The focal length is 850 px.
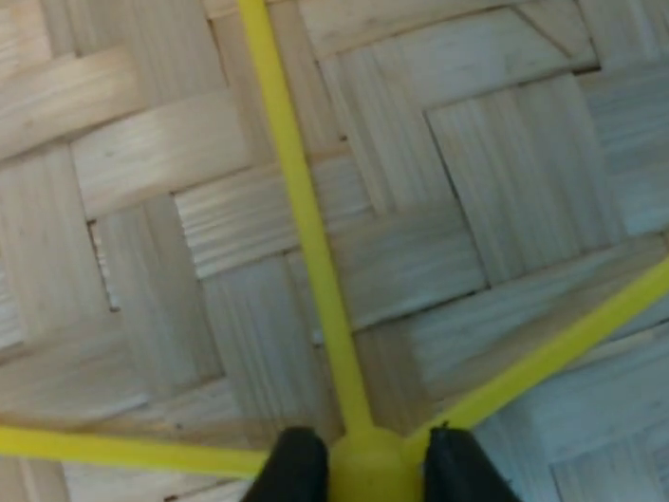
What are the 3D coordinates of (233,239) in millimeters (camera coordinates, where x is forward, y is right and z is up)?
(137, -16, 2)

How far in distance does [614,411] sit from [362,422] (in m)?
0.04

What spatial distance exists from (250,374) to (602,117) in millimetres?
72

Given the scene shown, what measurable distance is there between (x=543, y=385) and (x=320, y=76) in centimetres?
6.2

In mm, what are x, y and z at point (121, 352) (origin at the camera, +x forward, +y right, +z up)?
(135, -33, -16)

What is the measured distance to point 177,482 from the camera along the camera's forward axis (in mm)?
132

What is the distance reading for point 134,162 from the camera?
5.50 inches

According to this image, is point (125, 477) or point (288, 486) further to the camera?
point (125, 477)

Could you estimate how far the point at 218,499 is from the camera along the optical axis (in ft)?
0.43

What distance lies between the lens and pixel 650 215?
0.467 ft

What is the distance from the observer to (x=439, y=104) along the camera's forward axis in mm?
142

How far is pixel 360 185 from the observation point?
0.14 metres

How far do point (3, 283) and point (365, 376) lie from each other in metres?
0.06

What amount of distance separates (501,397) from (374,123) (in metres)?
0.05

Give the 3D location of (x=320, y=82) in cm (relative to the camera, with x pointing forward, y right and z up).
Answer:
(14.2, -0.2, 2.8)

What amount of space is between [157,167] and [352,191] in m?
0.03

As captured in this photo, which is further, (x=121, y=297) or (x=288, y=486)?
(x=121, y=297)

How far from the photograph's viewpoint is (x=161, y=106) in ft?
0.46

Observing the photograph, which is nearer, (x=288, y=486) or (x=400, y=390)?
(x=288, y=486)

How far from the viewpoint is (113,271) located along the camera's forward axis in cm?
13.7

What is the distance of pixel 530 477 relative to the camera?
132 millimetres
